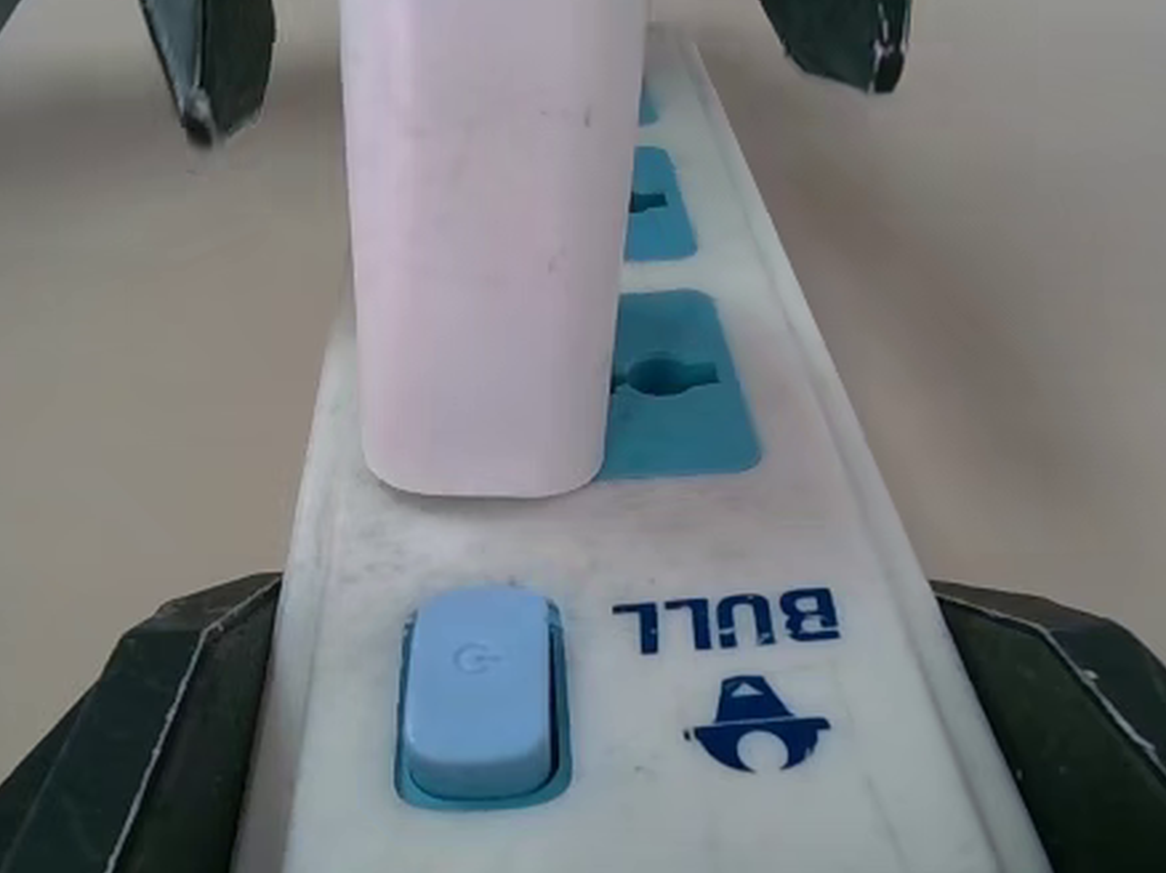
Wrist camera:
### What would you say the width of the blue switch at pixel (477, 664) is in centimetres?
1.1 centimetres

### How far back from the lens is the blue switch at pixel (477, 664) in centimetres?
7.9 centimetres

